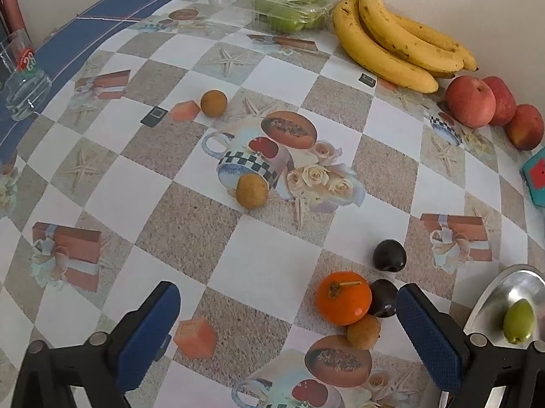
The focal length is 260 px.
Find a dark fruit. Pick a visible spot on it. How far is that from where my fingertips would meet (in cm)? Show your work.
Where the fingertips would meet: pixel (285, 275), depth ≈ 13.1 cm
Dark fruit: pixel (390, 253), depth ≈ 17.8 cm
Ahead = object depth - fingertip depth = 17.8 - 13.1 = 4.7 cm
Right of the fingertips ≈ 7.7 cm
Down from the fingertips ≈ -0.1 cm
Distance = √(ahead² + right² + down²) = √(4.7² + 7.7² + (-0.1)²) = 9.0 cm
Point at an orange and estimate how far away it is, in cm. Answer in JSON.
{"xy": [343, 297], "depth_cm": 15.2}
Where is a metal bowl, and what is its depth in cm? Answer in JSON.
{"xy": [482, 319], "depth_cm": 18.1}
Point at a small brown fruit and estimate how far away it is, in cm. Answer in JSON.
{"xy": [214, 101], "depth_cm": 21.2}
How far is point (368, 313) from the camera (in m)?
0.17
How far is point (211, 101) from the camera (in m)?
0.21
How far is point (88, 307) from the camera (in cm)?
14.8
